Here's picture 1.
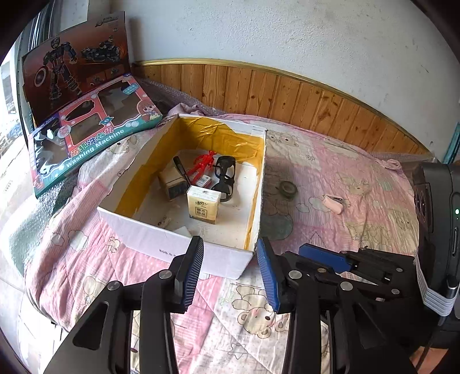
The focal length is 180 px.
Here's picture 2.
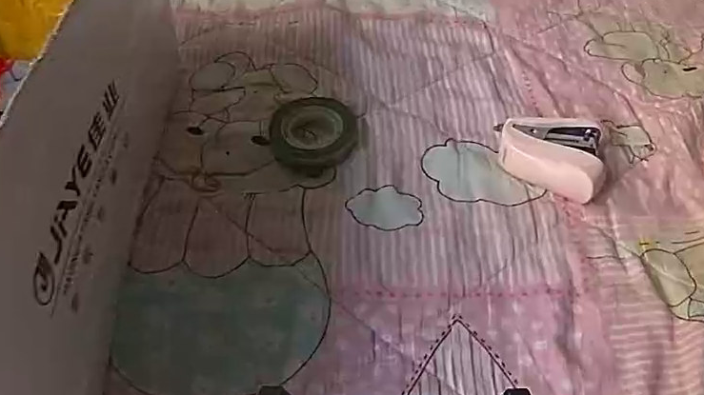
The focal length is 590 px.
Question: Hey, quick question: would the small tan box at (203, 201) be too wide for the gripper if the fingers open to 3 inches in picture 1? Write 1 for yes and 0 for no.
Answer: 0

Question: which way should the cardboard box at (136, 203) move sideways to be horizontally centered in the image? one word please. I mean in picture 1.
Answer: Right.

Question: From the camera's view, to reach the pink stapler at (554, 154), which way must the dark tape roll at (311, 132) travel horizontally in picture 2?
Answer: Right.

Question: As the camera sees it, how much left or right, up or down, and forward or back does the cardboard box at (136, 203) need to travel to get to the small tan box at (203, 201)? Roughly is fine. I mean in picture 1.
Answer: Right 5 inches / up 0 inches / back 1 inch.

